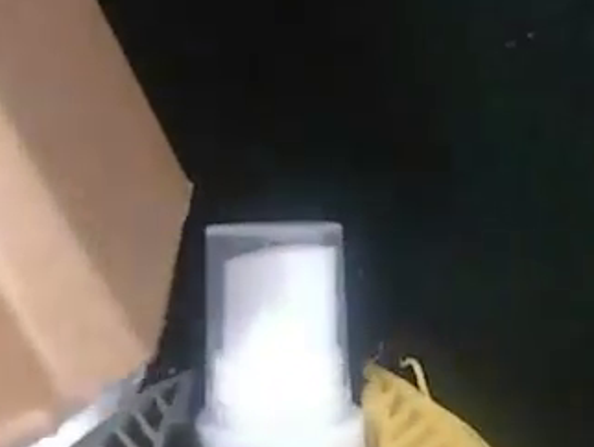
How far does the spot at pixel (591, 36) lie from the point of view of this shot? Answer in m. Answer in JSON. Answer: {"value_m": 0.113}
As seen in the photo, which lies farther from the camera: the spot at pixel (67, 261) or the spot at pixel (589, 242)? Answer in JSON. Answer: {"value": "spot at pixel (589, 242)"}
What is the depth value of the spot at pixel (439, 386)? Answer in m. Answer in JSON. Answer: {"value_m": 0.128}
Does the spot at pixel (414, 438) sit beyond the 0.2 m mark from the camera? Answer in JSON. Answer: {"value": false}
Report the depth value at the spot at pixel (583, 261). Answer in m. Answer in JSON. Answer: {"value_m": 0.122}
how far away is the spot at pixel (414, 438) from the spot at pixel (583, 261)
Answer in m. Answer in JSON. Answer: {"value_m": 0.037}
